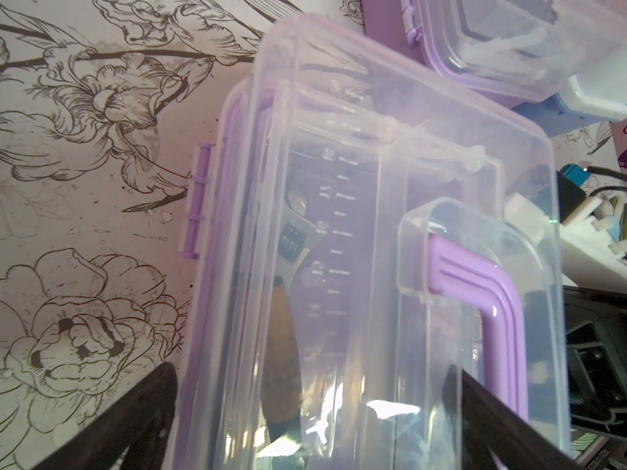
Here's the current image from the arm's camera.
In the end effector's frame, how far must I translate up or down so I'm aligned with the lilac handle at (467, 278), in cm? Move the gripper 2.5 cm up.
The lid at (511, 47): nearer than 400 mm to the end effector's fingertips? Yes
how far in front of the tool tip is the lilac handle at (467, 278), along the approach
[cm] Approx. 2.3 cm.
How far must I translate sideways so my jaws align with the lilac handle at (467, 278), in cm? From here, 6.2 cm to the right.
